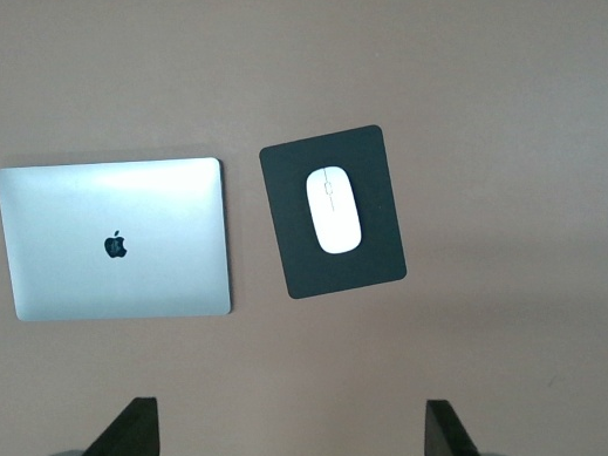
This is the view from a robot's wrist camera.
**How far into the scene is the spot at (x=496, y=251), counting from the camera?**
Roughly 23.7 inches

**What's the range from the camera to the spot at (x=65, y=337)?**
Roughly 25.5 inches

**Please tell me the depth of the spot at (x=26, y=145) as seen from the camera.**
Roughly 24.6 inches

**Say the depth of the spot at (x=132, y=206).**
Roughly 24.3 inches

